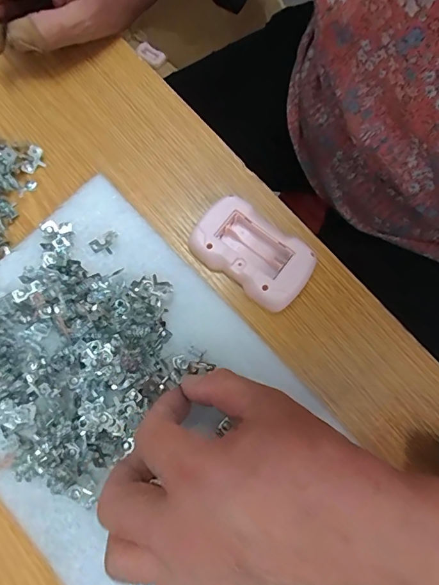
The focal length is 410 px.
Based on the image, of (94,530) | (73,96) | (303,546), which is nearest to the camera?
(303,546)

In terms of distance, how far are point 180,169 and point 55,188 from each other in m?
0.10

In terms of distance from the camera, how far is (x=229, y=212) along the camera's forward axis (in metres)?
0.29

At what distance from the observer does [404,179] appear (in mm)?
322

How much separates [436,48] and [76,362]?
29.1cm

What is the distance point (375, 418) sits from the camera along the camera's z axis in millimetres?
275

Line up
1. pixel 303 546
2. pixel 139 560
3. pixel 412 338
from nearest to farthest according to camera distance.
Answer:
pixel 303 546 < pixel 139 560 < pixel 412 338

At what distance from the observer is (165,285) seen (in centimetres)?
27.7

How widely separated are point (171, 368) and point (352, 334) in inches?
5.11

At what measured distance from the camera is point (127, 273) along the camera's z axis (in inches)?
11.23

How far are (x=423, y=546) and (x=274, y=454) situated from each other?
0.211 feet

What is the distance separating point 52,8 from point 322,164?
0.27m

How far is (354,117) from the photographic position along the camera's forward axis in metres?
0.33

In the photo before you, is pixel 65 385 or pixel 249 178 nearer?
pixel 65 385

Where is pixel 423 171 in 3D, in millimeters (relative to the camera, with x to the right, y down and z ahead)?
(155, -92, 310)

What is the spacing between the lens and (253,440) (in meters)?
0.18

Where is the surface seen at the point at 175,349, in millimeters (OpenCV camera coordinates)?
(-29, 38, 272)

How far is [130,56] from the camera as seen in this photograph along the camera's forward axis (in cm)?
33.9

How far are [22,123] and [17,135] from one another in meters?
0.01

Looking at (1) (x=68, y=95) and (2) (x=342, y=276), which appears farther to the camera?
(1) (x=68, y=95)

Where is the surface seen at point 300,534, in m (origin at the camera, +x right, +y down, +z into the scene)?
(0.032, 0.097, 0.163)

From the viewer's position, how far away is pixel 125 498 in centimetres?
19.6
